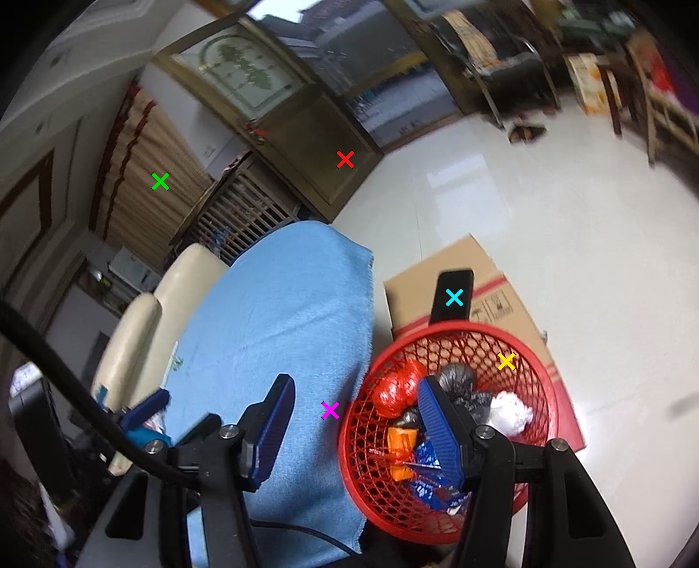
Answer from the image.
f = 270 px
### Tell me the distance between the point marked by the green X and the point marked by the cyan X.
3504 millimeters

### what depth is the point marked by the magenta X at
294 millimeters

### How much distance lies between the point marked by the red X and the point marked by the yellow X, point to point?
2270 millimeters

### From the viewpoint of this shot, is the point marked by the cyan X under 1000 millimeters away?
yep

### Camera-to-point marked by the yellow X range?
269 millimeters

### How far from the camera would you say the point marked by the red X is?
2088 millimeters

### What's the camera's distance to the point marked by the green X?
2375 millimeters

